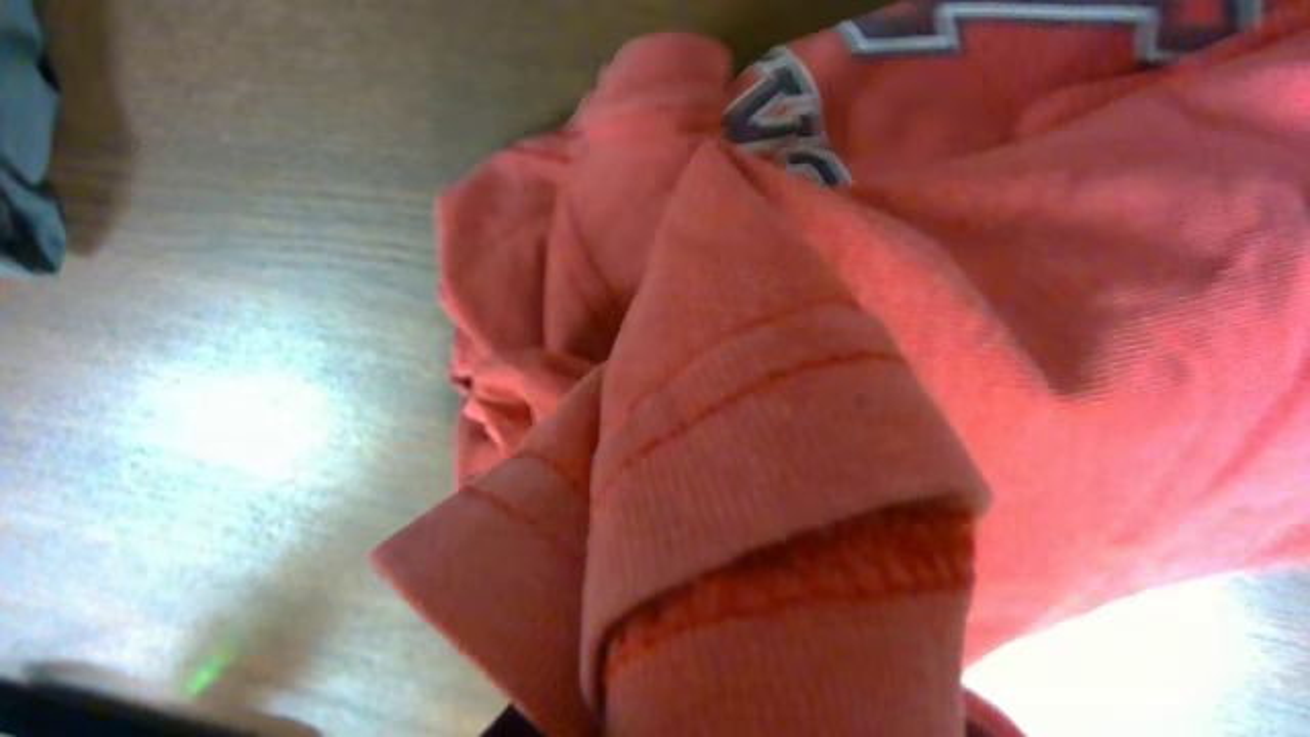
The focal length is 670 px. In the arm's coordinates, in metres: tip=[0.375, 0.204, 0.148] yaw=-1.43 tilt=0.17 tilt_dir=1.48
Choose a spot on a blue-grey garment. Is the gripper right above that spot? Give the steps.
Blue-grey garment: pixel (33, 236)
Where the gripper would land: (724, 301)
Gap right in the image ≈ -0.276 m
Gap up in the image ≈ 0.014 m
Image right, in the arm's axes = (cos(yaw), sin(yaw)) = (cos(-1.43), sin(-1.43)) = (0.140, -0.990)
Image up, in the arm's axes = (-sin(yaw), cos(yaw)) = (0.990, 0.140)
Move = gap right × image right + gap up × image up = -0.276 × (0.140, -0.990) + 0.014 × (0.990, 0.140) = (-0.025, 0.275) m
Target = tip + move = (0.375, 0.204) + (-0.025, 0.275) = (0.350, 0.479) m
Distance to move = √((-0.025)² + 0.275²) = 0.276 m
Lined up (within 0.02 m)? 0.276 ≥ 0.02, so no
